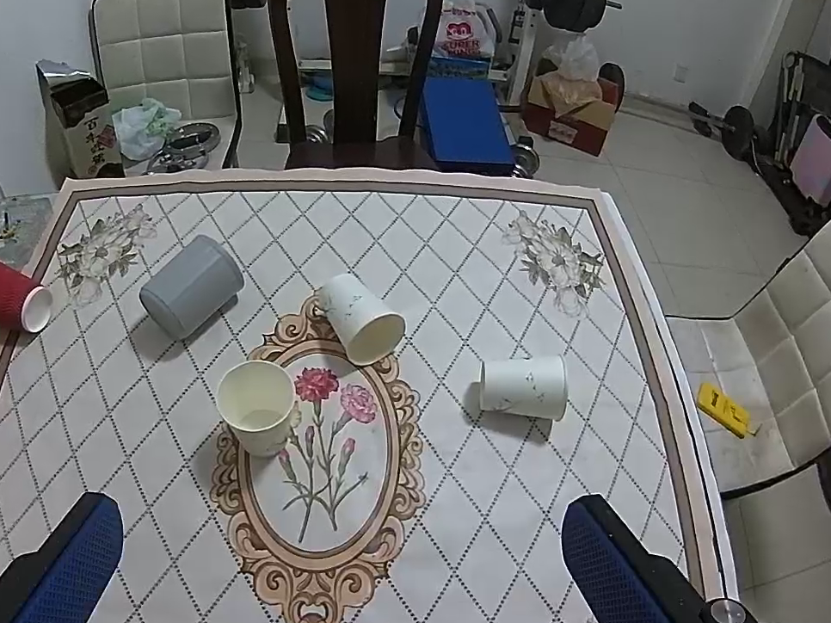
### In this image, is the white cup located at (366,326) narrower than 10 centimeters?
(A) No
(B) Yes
B

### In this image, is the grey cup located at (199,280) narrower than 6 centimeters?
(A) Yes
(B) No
B

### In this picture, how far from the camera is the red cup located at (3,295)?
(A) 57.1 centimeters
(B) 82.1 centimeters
A

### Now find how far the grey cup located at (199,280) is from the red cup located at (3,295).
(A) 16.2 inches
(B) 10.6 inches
B

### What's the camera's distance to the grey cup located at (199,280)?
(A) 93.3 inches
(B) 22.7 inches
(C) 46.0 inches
B

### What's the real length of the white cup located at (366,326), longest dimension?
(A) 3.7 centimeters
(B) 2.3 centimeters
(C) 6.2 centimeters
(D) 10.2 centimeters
D

